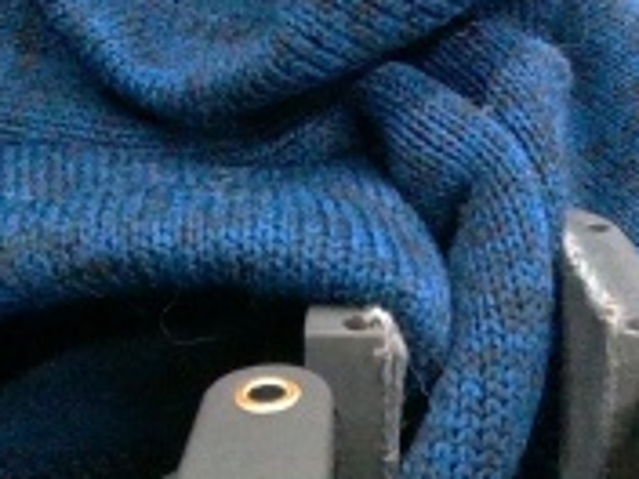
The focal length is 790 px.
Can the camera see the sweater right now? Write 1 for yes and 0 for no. 1
